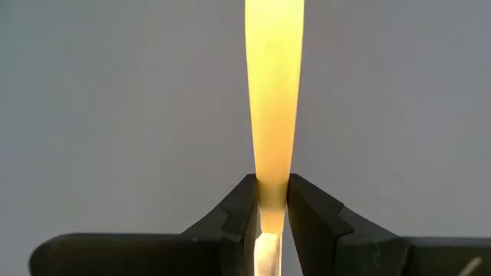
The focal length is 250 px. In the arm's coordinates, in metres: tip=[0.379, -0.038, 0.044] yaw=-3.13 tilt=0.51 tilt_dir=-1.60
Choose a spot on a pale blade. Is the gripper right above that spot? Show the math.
Pale blade: at (273, 188)
Spot straight below the gripper: (270, 183)
Error right in the image ≈ 0.000 m
Error up in the image ≈ -0.001 m
Image right, in the arm's axes = (cos(yaw), sin(yaw)) = (cos(-3.13), sin(-3.13)) = (-1.000, -0.012)
Image up, in the arm's axes = (-sin(yaw), cos(yaw)) = (0.012, -1.000)
Move = error right × image right + error up × image up = 0.000 × (-1.000, -0.012) + (-0.001) × (0.012, -1.000) = (0.000, 0.001) m
New position = tip + move = (0.379, -0.038) + (0.000, 0.001) = (0.379, -0.037) m
Distance to move = √(0.000² + 0.001²) = 0.001 m
Lined up (within 0.02 m)? 0.001 < 0.02, so yes
